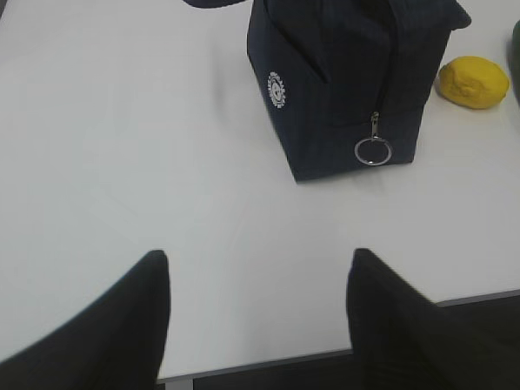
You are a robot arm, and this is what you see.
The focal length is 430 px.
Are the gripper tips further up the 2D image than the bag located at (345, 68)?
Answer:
no
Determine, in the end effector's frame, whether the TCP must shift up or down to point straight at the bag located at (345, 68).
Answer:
up
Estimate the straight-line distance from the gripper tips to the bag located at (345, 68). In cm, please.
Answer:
about 23.1 centimetres
